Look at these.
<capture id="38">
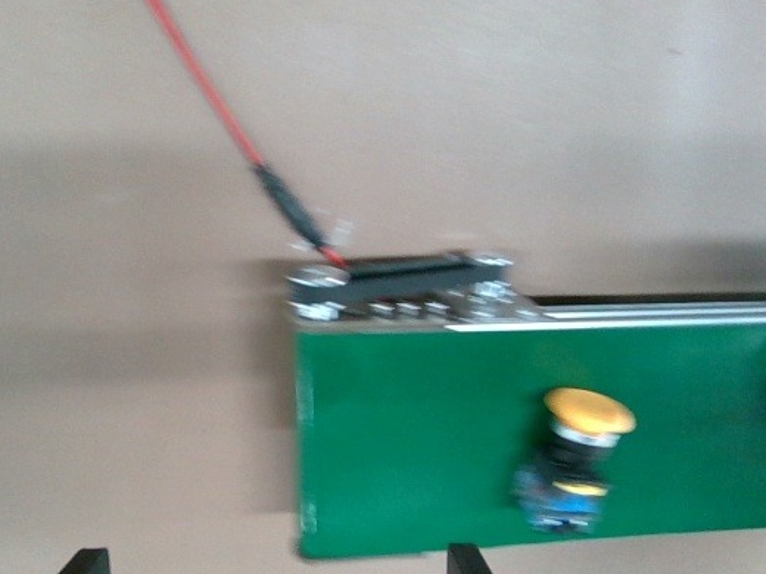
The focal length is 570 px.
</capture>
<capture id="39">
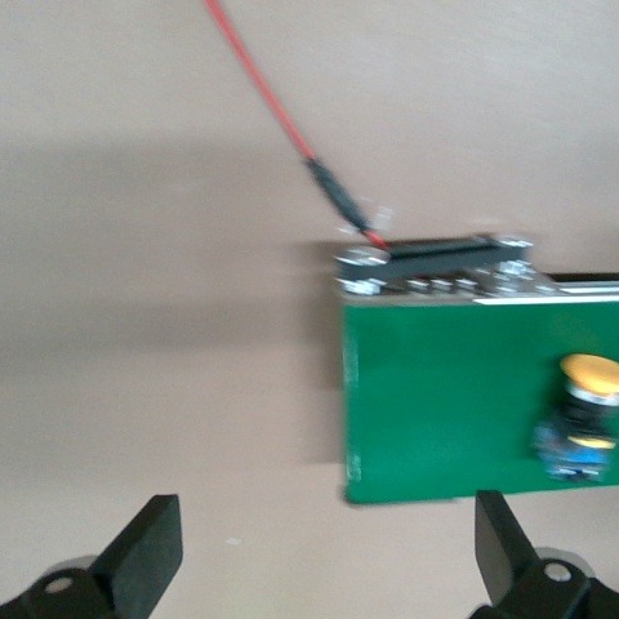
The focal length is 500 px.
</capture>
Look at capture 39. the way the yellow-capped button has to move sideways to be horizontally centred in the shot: left.
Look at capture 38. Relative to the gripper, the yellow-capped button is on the right.
